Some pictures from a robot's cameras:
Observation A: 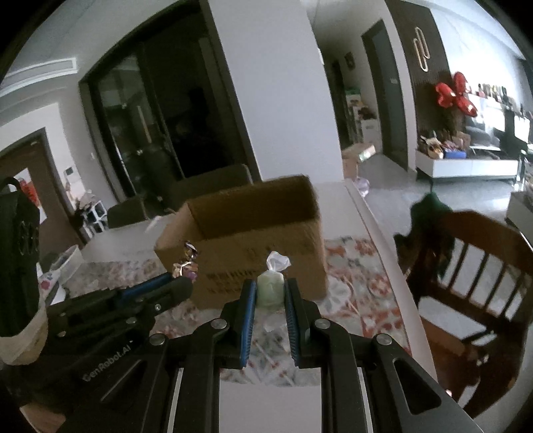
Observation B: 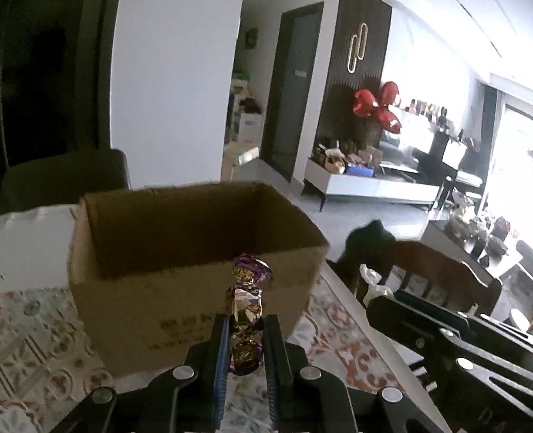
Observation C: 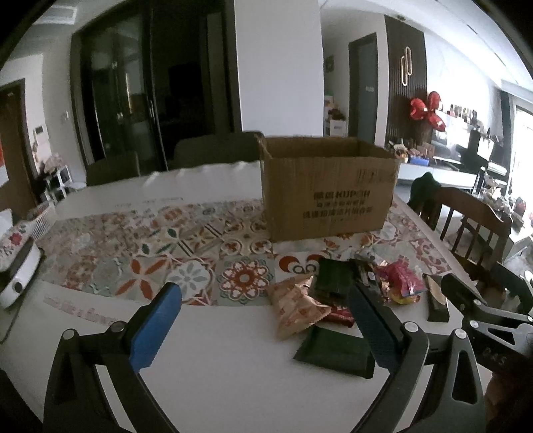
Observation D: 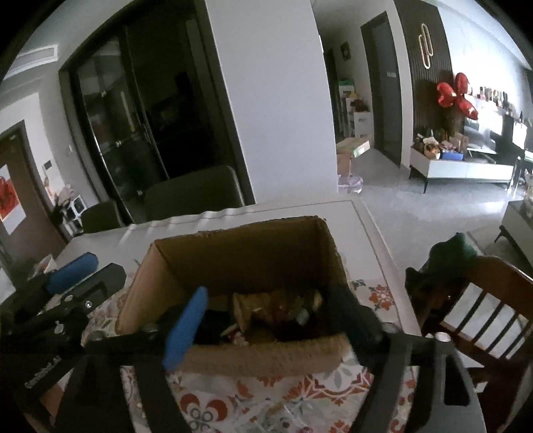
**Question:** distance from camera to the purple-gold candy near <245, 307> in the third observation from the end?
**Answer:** 0.120 m

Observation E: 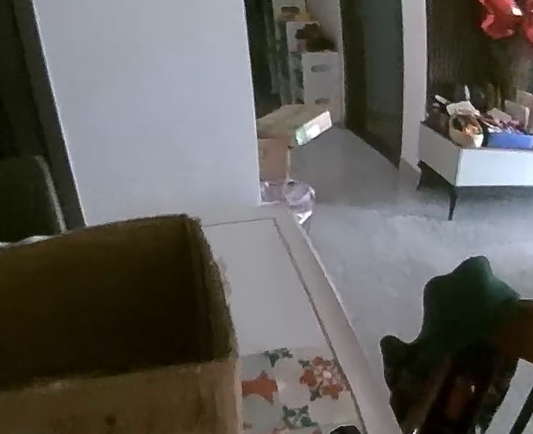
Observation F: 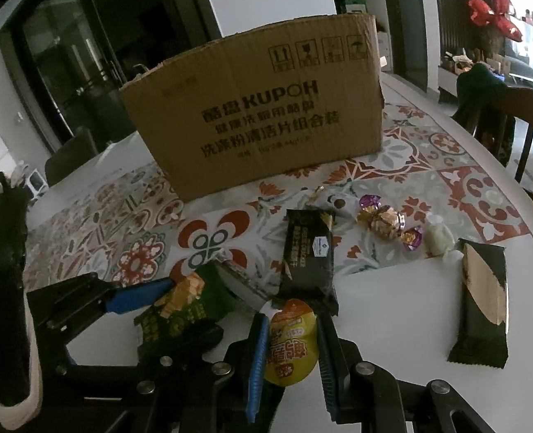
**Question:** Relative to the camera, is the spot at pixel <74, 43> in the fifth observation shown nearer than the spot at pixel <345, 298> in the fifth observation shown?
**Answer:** yes

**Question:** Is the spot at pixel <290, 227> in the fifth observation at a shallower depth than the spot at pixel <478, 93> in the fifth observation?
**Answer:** yes

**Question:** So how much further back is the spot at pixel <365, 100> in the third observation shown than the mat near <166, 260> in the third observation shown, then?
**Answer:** 2.128 m

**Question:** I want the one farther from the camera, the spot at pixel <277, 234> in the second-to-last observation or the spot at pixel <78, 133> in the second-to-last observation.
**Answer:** the spot at pixel <78, 133> in the second-to-last observation

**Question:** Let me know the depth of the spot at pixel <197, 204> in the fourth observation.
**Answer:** 0.641 m

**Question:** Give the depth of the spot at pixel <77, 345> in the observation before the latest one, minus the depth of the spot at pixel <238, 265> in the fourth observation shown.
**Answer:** 0.047 m

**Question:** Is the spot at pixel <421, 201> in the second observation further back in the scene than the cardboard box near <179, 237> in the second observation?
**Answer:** yes

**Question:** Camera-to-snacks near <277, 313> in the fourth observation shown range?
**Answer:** 0.277 m

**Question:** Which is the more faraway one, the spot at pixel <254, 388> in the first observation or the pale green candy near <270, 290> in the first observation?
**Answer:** the spot at pixel <254, 388> in the first observation

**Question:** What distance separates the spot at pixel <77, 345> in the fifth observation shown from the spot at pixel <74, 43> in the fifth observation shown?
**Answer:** 1.114 m

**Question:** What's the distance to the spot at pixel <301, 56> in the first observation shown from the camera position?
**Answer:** 0.951 m

